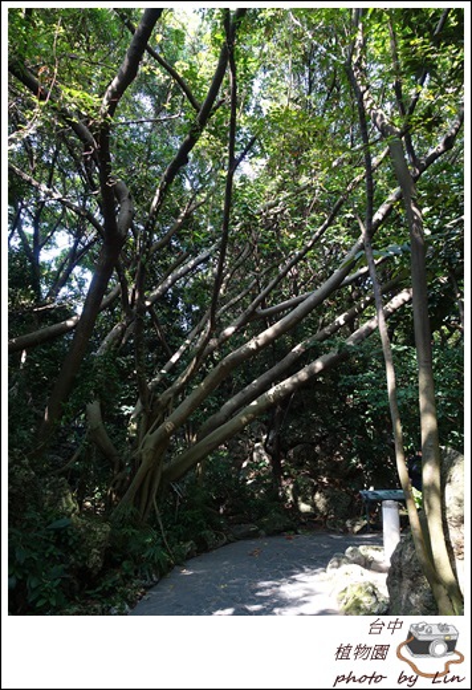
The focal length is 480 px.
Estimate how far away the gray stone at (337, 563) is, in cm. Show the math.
Opposite edges: (326, 568), (348, 559)
Actual size ≈ 26.1 cm
Apparent size = √((348 − 326)² + (568 − 559)²) = 24 px
Distance from the camera = focal length × actual size / apparent size = 480 × 26.1 / 24 = 522.0 cm
